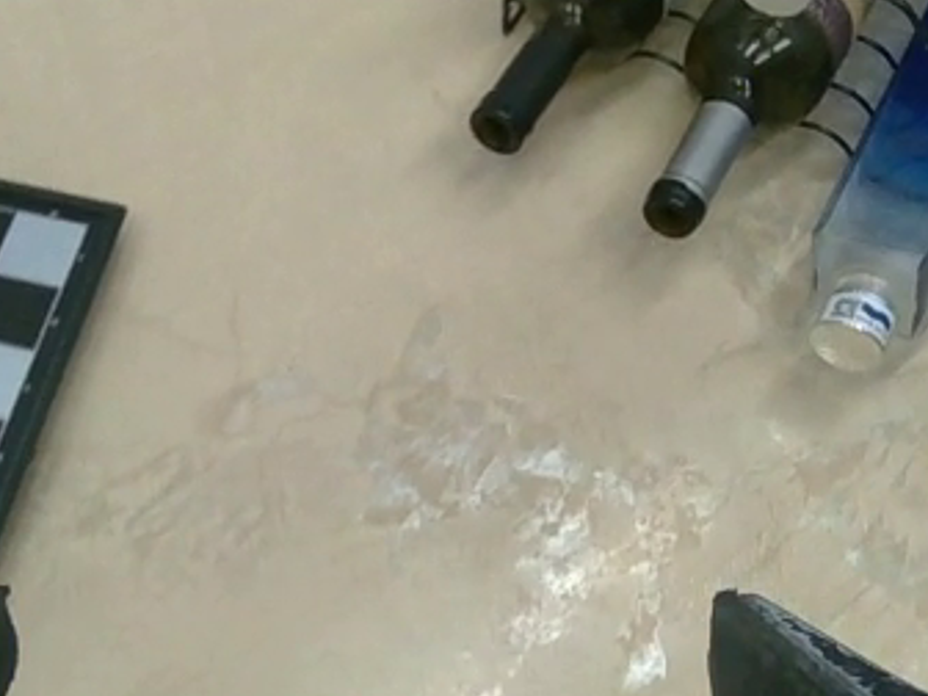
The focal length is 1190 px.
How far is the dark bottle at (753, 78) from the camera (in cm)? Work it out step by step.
True span: about 6.9 cm
Endpoints: (689, 46), (812, 108)
Apparent span = sqrt((812 - 689)^2 + (108 - 46)^2) = 138 px
Distance from the camera = focal length * true span / apparent span = 1190 * 6.9 / 138 = 59.5 cm
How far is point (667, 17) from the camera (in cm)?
67.4
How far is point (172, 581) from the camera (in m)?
0.524
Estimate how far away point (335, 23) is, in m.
0.668
